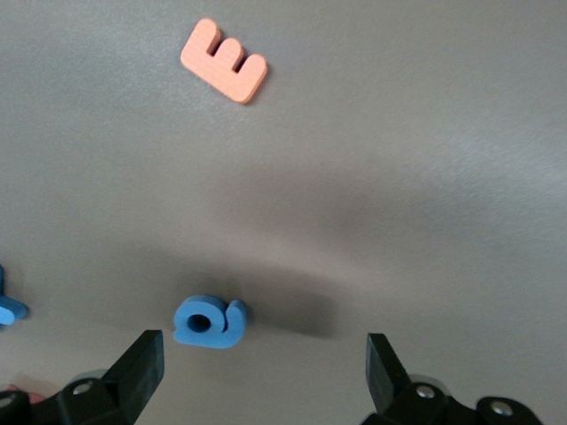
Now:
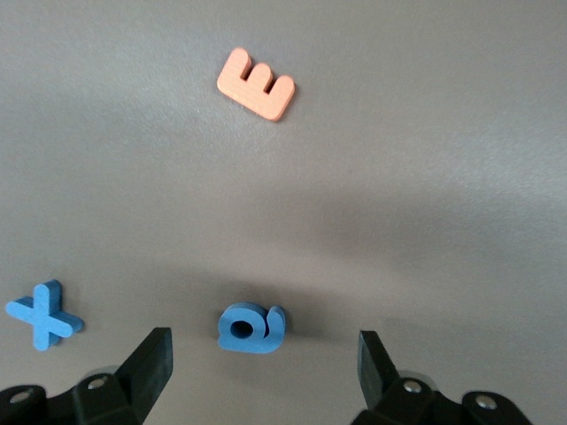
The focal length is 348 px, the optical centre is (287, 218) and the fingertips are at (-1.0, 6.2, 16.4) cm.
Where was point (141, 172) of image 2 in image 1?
[94, 150]
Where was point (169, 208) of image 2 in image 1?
[125, 192]
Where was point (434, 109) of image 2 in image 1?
[414, 103]
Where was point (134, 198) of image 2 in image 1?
[86, 178]
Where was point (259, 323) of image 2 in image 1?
[218, 317]
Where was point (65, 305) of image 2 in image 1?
[7, 289]
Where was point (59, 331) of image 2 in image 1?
[0, 318]
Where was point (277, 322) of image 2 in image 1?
[237, 317]
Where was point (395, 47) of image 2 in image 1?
[378, 32]
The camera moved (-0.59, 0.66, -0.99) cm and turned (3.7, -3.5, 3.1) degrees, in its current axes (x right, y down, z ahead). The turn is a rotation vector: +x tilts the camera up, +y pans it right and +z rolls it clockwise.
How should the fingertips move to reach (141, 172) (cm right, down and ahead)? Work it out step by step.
In image 1: (94, 150)
Lens distortion: small
Corrected for the turn = (94, 150) rotated by (-3.7, 3.5, -3.1) degrees = (120, 184)
Parallax in x = 120 - 141 = -21 px
Pixels from centre = 120 - 287 = -167 px
Depth = (focal length * move right - pixels from centre * move ahead) / parallax = (348 * (-0.59) - (-167) * (-0.99)) / (-21) = (-205.32 - 165.33) / (-21) = -370.65 / (-21) = 17.6 cm
Right of the camera = (x - centre x) * depth / focal length = (141 - 287) * 17.6 / 348 = -7.4 cm
Down from the camera = (y - centre y) * depth / focal length = (172 - 218) * 17.6 / 348 = -2.3 cm
Offset = (right, down, depth) - fingertips = (-7.4, -2.3, 17.6) - (-1.0, 6.2, 16.4) = (-6.4, -8.5, 1.2) cm
Would closing now pinch that exact spot? no
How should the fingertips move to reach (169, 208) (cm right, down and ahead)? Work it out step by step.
In image 1: (125, 192)
Lens distortion: small
Corrected for the turn = (125, 192) rotated by (-3.7, 3.5, -3.1) degrees = (150, 223)
Parallax in x = 150 - 169 = -19 px
Pixels from centre = 150 - 287 = -137 px
Depth = (focal length * move right - pixels from centre * move ahead) / parallax = (348 * (-0.59) - (-137) * (-0.99)) / (-19) = (-205.32 - 135.63) / (-19) = -340.95 / (-19) = 17.9 cm
Right of the camera = (x - centre x) * depth / focal length = (169 - 287) * 17.9 / 348 = -6.1 cm
Down from the camera = (y - centre y) * depth / focal length = (208 - 218) * 17.9 / 348 = -0.5 cm
Offset = (right, down, depth) - fingertips = (-6.1, -0.5, 17.9) - (-1.0, 6.2, 16.4) = (-5.1, -6.7, 1.5) cm
Would closing now pinch that exact spot? no
